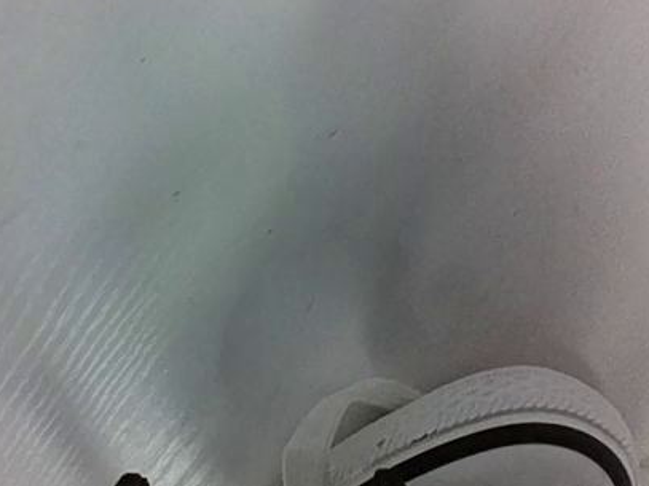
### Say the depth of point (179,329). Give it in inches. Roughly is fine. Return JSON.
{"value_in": 5}

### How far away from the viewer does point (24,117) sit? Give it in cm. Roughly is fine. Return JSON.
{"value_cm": 13}

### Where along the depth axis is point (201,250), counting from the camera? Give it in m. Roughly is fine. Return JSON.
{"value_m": 0.13}

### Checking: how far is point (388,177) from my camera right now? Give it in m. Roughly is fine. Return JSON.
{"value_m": 0.13}

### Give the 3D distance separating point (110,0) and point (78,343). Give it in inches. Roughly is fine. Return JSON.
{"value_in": 4}

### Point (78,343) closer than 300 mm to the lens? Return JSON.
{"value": true}

